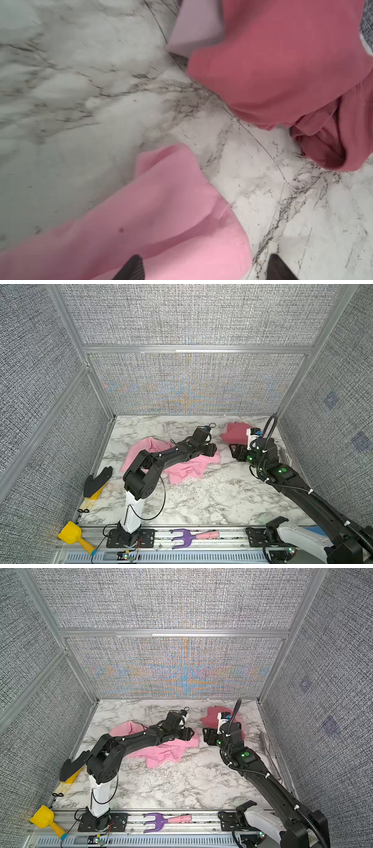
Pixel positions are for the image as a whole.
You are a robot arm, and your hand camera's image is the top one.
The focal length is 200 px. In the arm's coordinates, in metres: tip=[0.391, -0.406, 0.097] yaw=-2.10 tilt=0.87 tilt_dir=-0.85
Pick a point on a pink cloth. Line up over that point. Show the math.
Pink cloth: at (131, 240)
Spot straight below the gripper: (174, 254)
Offset right in the image: about -0.029 m
Offset up in the image: about 0.008 m
Image right, in the arm's axes = (cos(yaw), sin(yaw)) = (cos(-2.10), sin(-2.10)) = (-0.505, -0.863)
Image up, in the arm's axes = (-sin(yaw), cos(yaw)) = (0.863, -0.505)
Move = offset right * image right + offset up * image up = -0.029 * (-0.505, -0.863) + 0.008 * (0.863, -0.505) = (0.022, 0.021) m
Goal = tip + move = (0.391, -0.406) + (0.022, 0.021) = (0.413, -0.385) m
Distance to move = sqrt(0.022^2 + 0.021^2) = 0.030 m
Lined up already (within 0.02 m)? 0.030 >= 0.02, so no
